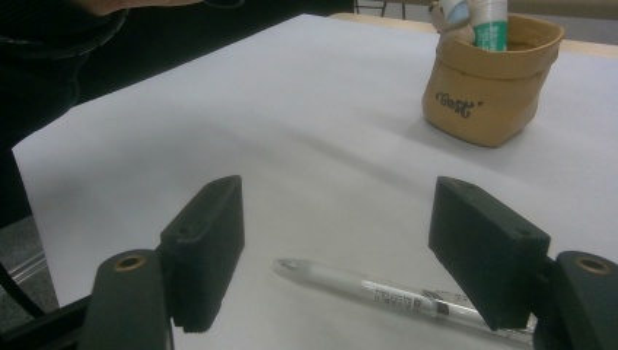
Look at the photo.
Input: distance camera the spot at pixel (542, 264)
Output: 6.6 centimetres
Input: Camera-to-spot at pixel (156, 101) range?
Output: 39.6 centimetres
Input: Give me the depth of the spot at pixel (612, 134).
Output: 24.2 centimetres
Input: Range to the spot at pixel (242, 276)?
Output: 19.3 centimetres
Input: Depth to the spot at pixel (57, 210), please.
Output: 26.1 centimetres
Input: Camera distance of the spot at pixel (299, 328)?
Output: 16.4 centimetres
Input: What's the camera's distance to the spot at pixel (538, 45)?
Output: 23.1 centimetres
